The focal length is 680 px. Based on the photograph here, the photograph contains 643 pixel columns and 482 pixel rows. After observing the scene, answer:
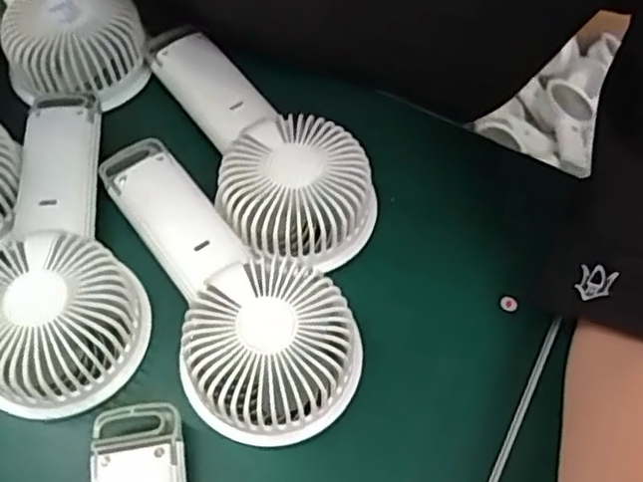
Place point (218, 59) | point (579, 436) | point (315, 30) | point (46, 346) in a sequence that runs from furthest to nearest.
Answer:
point (218, 59) → point (315, 30) → point (46, 346) → point (579, 436)

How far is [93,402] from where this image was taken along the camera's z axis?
332 mm

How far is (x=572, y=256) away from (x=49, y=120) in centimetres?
28.9

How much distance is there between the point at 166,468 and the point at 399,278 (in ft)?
0.543

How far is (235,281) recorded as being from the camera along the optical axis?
33.0cm

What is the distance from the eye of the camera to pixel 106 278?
33.3 centimetres

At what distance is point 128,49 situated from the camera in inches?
16.39

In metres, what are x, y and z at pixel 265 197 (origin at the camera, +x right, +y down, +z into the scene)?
(-0.029, -0.023, 0.358)

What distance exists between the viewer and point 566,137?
1016mm

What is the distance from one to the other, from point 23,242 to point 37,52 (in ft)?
0.442

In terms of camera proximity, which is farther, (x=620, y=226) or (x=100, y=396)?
(x=100, y=396)

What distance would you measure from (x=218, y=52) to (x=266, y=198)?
0.109 m

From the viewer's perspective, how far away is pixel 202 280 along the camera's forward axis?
0.334 m

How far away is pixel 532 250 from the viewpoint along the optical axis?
1.237ft

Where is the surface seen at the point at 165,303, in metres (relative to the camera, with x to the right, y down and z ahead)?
(-0.083, 0.033, 0.363)

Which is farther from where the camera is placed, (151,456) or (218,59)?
(218,59)

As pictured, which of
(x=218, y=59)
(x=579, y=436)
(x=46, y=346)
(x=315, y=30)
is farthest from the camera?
(x=218, y=59)

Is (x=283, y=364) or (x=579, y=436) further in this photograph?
(x=283, y=364)

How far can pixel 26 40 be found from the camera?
406 millimetres

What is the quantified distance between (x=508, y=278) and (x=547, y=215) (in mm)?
42

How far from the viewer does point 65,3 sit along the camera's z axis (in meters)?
0.406

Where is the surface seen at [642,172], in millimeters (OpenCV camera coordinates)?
(130, -28, 275)

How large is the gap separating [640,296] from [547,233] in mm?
95
